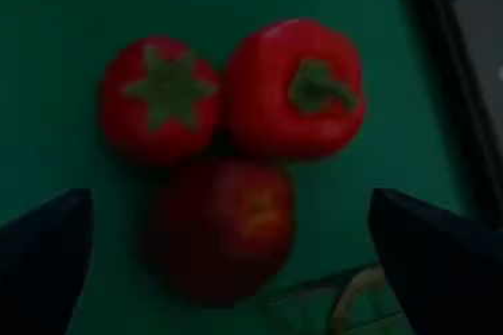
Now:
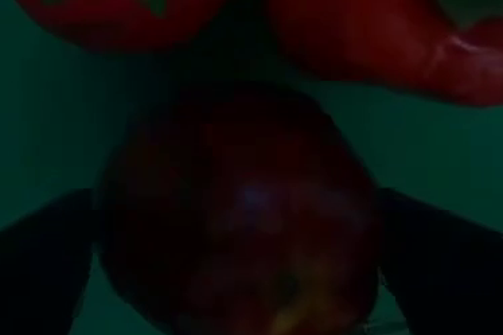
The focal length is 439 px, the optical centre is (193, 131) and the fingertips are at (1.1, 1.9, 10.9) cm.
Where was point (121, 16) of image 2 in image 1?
[178, 137]
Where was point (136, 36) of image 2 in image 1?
[183, 147]
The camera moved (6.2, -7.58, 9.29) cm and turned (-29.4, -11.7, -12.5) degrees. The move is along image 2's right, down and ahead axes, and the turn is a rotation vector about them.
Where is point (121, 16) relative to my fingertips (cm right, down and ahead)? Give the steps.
Match in image 1: (178, 137)
Lens distortion: small
With the camera's turn undone = (178, 137) rotated by (29.4, 11.7, 12.5) degrees = (301, -102)
Shift in x = 301 − 121 = 180 px
Pixels from centre = 301 − 193 = 108 px
Depth = (focal length × move right − pixels from centre × move ahead) / shift = (439 × 6.2 − 108 × 9.29) / 180 = (2721.8 − 1003.32) / 180 = 1718.48 / 180 = 9.5 cm
Right of the camera = (x − centre x) × depth / focal length = (121 − 193) × 9.5 / 439 = -1.6 cm
Down from the camera = (y − centre y) × depth / focal length = (16 − 131) × 9.5 / 439 = -2.5 cm
From the fingertips = (right, down, depth) − fingertips = (-1.6, -2.5, 9.5) − (1.1, 1.9, 10.9) = (-2.7, -4.4, -1.4) cm
Between the fingers? no
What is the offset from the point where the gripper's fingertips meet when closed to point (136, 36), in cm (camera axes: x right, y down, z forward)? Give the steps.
Match in image 1: (183, 147)
Lens distortion: small
With the camera's turn undone = (183, 147) rotated by (29.4, 11.7, 12.5) degrees = (303, -89)
Shift in x = 303 − 136 = 167 px
Pixels from centre = 303 − 193 = 110 px
Depth = (focal length × move right − pixels from centre × move ahead) / shift = (439 × 6.2 − 110 × 9.29) / 167 = (2721.8 − 1021.9) / 167 = 1699.9 / 167 = 10.2 cm
Right of the camera = (x − centre x) × depth / focal length = (136 − 193) × 10.2 / 439 = -1.3 cm
Down from the camera = (y − centre y) × depth / focal length = (36 − 131) × 10.2 / 439 = -2.2 cm
From the fingertips = (right, down, depth) − fingertips = (-1.3, -2.2, 10.2) − (1.1, 1.9, 10.9) = (-2.4, -4.1, -0.7) cm
Between the fingers? no
